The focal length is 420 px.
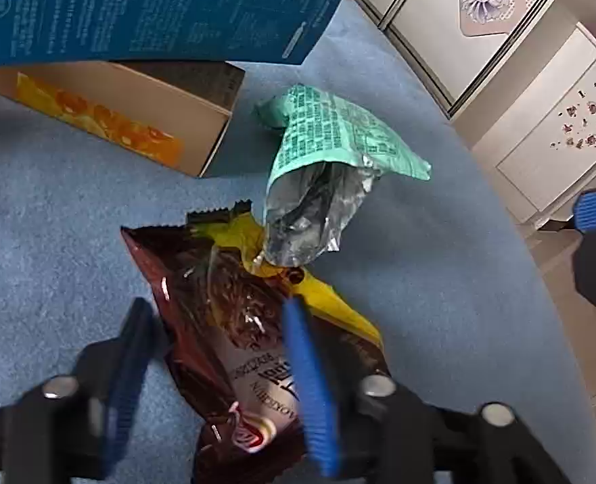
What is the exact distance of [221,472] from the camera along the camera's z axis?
3.57 inches

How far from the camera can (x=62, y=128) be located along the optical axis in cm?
13.9

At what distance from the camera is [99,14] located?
0.335 ft

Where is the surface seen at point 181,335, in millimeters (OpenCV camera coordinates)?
(-29, 25, 103)

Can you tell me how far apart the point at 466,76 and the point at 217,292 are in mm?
1499

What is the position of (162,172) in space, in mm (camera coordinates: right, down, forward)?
(-52, -27, 152)

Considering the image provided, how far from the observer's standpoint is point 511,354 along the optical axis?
204 millimetres

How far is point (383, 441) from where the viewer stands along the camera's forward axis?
0.068 metres

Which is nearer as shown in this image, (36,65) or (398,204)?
(36,65)

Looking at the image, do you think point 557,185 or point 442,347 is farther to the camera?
point 557,185

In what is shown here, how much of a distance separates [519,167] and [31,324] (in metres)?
1.654

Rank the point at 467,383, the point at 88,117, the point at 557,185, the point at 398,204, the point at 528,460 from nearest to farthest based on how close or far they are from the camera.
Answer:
the point at 528,460 < the point at 88,117 < the point at 467,383 < the point at 398,204 < the point at 557,185

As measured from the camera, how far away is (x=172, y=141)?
0.479 feet

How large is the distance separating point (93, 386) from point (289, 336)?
0.054 metres

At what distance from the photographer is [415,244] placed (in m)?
0.208

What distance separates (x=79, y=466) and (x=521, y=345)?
0.231 metres

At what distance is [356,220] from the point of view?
7.60 inches

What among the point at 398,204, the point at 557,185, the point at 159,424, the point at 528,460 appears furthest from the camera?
the point at 557,185

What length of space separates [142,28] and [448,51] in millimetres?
1549

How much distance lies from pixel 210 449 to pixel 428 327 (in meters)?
0.117

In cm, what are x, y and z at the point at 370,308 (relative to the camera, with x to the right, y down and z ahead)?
(3.0, 2.7, 16.7)

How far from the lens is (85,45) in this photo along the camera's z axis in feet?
0.356

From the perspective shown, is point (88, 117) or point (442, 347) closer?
point (88, 117)
